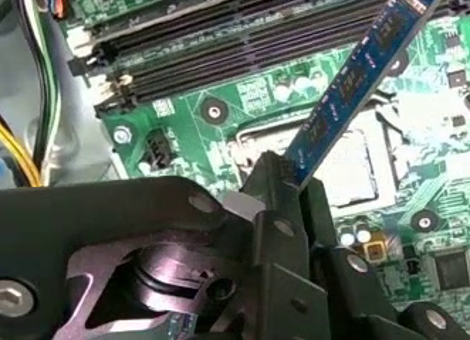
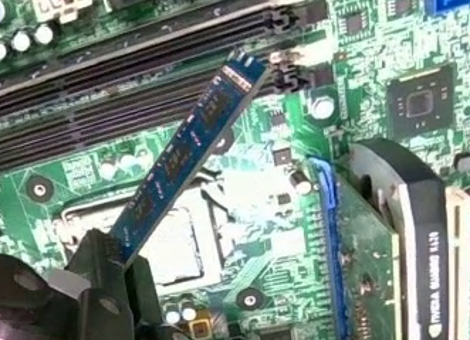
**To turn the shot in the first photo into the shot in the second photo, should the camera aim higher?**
Yes

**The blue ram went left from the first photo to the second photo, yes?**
Yes

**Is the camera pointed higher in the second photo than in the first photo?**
Yes

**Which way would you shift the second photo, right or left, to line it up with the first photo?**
Right

